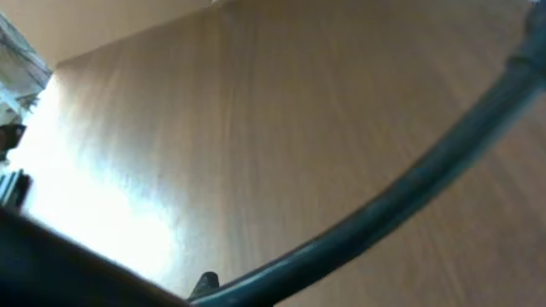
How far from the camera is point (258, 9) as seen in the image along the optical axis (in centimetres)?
75.4

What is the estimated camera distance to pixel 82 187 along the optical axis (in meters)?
0.55

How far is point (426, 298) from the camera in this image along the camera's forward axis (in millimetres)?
338

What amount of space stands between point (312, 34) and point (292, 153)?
0.25 meters

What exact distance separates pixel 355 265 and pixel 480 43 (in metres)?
0.34

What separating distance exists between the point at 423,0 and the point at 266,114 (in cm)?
30.3

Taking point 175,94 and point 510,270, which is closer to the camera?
point 510,270

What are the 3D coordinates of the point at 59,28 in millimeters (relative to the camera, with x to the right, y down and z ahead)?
(-438, -257, 791)

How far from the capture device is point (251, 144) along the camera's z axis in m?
0.51

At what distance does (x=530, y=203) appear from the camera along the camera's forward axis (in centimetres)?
37.1

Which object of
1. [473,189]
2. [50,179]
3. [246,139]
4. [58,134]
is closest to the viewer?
[473,189]

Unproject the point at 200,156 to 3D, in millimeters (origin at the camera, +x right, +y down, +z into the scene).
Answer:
(-95, 3, 524)

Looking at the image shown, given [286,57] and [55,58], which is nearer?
[286,57]

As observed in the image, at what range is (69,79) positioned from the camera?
0.78 m

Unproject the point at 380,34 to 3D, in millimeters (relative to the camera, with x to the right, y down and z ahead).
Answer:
(151, -171, 597)

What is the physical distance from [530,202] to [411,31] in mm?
300

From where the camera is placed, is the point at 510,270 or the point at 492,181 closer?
the point at 510,270

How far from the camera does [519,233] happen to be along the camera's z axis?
35.5 cm

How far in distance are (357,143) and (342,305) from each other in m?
0.19

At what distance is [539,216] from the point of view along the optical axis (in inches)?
14.21

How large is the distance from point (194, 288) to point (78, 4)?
0.64m

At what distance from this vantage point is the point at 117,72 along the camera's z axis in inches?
29.37

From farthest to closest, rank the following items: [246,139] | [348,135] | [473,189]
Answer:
[246,139]
[348,135]
[473,189]
